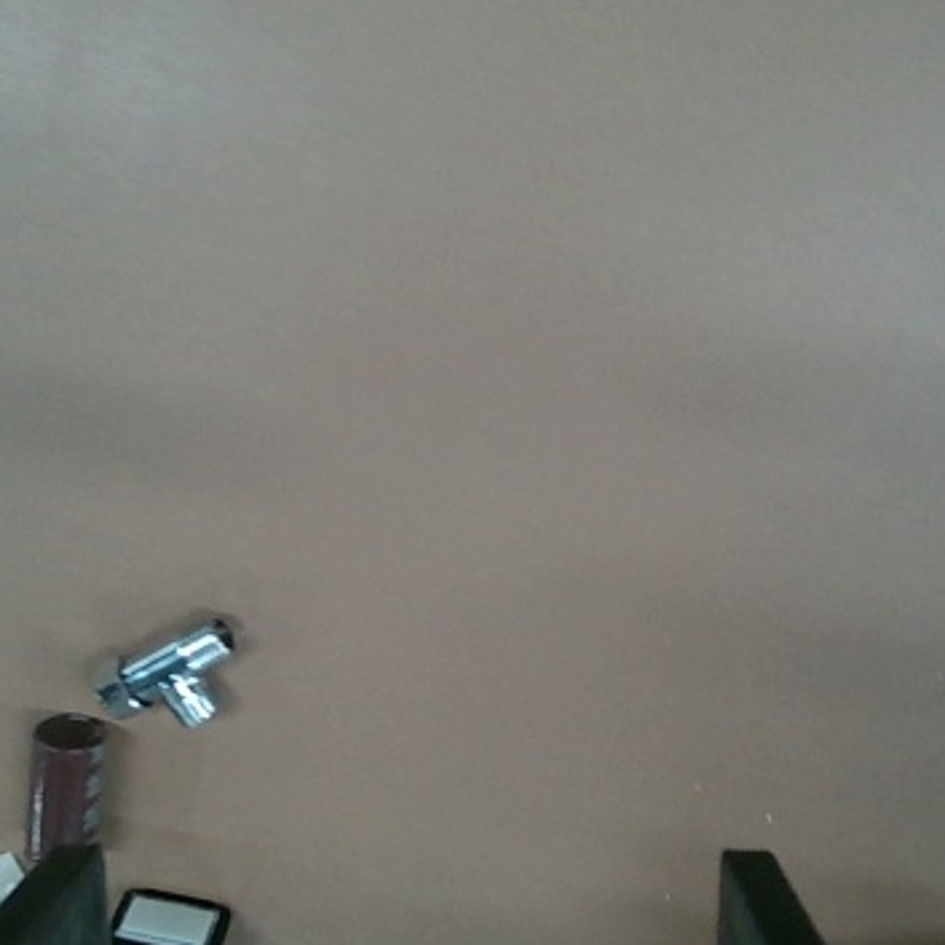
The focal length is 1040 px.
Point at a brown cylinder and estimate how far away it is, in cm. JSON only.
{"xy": [68, 788], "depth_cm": 43.9}
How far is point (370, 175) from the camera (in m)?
0.39
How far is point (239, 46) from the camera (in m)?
0.38
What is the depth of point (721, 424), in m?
0.41
